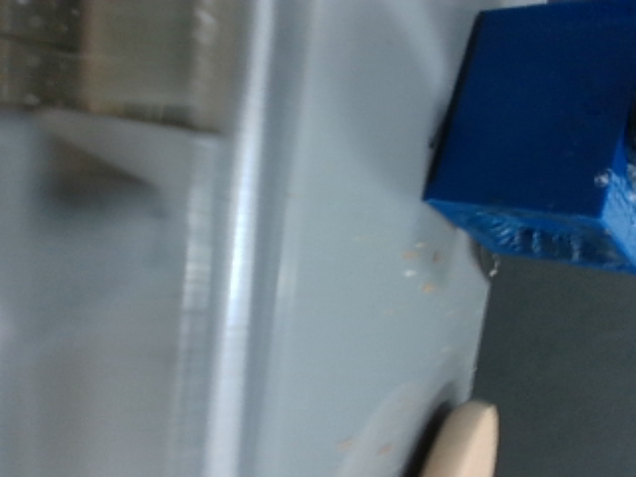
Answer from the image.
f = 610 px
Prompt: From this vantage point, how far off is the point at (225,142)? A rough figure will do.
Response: approximately 80 mm

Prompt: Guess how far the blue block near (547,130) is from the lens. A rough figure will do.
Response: approximately 124 mm

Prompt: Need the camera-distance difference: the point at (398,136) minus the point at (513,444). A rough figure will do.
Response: approximately -280 mm

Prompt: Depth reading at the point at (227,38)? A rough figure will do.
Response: approximately 77 mm

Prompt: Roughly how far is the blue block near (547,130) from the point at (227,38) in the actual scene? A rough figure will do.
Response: approximately 74 mm

